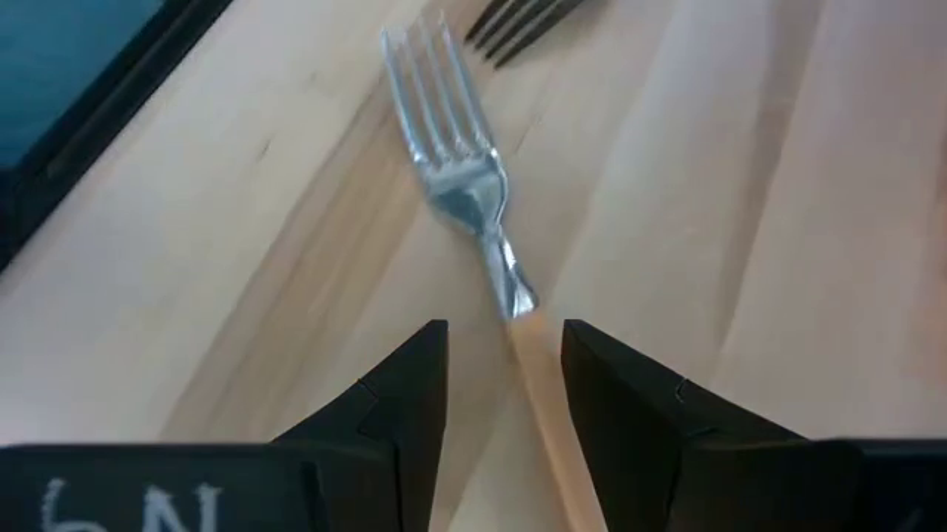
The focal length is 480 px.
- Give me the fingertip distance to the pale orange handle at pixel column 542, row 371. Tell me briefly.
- 1.7 cm in a straight line.
